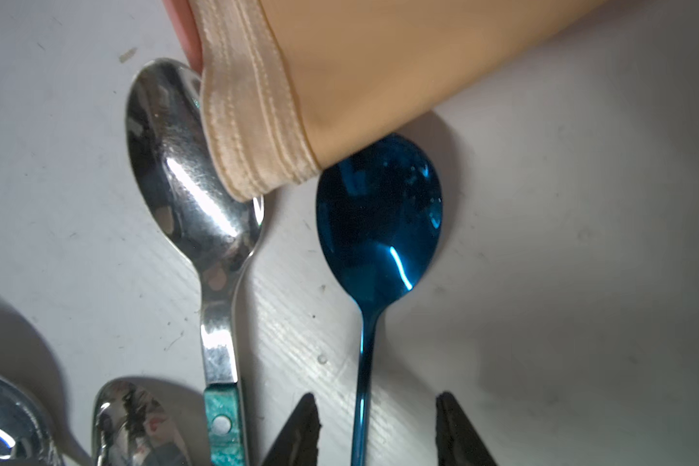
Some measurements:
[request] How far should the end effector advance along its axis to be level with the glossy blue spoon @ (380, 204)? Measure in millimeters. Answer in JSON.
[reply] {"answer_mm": 35}
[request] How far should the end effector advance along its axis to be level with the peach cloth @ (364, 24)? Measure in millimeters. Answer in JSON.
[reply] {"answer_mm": 47}
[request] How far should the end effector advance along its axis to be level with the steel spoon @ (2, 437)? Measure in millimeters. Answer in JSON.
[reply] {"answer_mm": 11}
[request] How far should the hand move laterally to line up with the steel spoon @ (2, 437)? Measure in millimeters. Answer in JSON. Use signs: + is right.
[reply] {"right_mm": -136}
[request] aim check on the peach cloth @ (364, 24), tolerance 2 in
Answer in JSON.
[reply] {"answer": false}
